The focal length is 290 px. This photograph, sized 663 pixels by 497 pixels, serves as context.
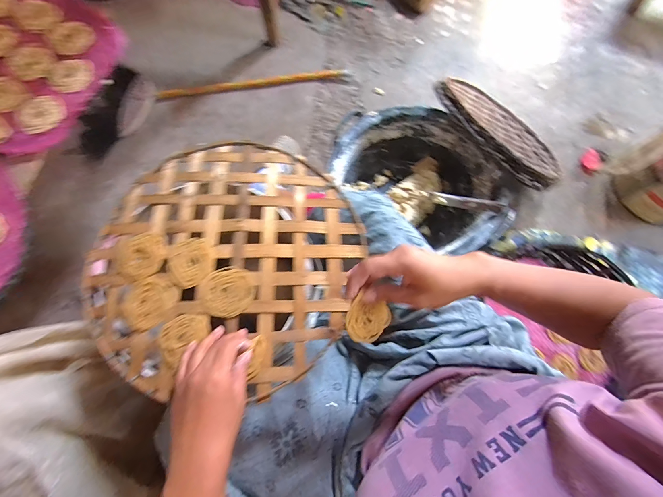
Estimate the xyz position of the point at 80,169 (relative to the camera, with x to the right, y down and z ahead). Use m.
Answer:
(-0.781, -0.247, 0.899)

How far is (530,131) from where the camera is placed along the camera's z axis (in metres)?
0.91

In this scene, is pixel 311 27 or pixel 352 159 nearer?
pixel 352 159

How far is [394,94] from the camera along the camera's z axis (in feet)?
3.14

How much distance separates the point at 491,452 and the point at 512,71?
1176 mm

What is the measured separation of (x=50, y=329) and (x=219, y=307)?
0.38 meters

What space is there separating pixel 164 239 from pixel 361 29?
1.08m

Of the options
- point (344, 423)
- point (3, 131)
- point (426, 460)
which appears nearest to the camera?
point (426, 460)

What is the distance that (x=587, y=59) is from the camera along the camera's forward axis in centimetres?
101.1

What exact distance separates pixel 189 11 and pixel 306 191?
1.07 meters

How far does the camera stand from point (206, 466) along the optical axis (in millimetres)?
269

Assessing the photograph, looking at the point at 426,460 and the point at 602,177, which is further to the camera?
the point at 602,177

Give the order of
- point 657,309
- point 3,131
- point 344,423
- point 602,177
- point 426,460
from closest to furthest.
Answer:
point 426,460
point 657,309
point 344,423
point 3,131
point 602,177

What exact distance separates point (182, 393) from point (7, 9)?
82.4 cm

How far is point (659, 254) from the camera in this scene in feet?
2.79

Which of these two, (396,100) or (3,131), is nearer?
(3,131)

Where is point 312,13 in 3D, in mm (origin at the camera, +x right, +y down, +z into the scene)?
(-68, -861, 1055)

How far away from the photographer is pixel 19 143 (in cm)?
52.3

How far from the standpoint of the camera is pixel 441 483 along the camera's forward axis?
0.23 meters

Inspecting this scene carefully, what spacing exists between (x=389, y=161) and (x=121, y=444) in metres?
0.94

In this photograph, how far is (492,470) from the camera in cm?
21.4

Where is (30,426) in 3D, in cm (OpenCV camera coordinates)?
(-43.3, 25.6, 41.5)

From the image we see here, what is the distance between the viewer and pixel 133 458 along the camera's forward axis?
1.864 ft
